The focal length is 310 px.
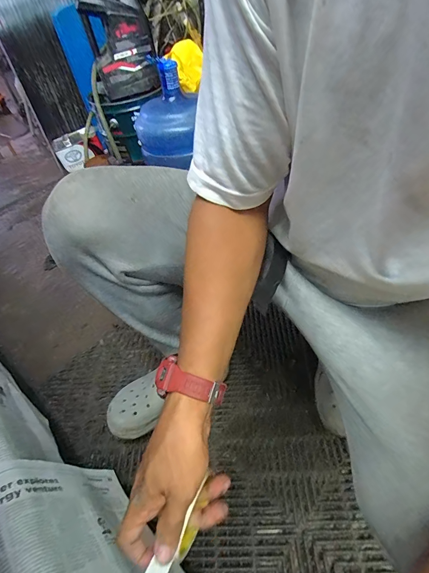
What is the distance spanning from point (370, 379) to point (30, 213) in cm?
147.2

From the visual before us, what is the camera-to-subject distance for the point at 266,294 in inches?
14.97

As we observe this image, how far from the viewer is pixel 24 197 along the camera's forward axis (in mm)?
1473

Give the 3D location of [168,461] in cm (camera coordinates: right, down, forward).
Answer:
(-4.4, 16.4, 30.2)

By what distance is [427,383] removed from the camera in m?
0.308

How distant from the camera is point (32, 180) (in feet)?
5.137

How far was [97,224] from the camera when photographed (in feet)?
1.140

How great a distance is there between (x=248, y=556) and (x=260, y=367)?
334 millimetres

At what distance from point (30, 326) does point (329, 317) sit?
883mm

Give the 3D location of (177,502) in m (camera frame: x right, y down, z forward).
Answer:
(-0.035, 0.199, 0.298)

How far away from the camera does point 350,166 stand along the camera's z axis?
0.247 metres

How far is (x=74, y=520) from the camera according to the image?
39.5 centimetres

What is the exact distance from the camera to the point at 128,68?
999mm

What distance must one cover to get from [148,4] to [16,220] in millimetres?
1065

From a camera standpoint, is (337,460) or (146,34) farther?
(146,34)

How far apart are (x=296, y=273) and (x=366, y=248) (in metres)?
0.124

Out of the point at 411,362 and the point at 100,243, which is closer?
the point at 411,362

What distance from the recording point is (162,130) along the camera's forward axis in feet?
2.895

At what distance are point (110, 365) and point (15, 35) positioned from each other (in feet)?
4.207

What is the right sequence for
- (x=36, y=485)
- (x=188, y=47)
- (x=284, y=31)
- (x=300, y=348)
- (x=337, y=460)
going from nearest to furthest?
(x=284, y=31) < (x=36, y=485) < (x=337, y=460) < (x=300, y=348) < (x=188, y=47)

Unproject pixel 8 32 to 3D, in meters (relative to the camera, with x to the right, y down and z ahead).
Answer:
(-0.754, -0.929, 1.105)

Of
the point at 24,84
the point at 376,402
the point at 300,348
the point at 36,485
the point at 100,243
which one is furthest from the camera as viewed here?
the point at 24,84

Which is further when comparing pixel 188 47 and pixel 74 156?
pixel 74 156
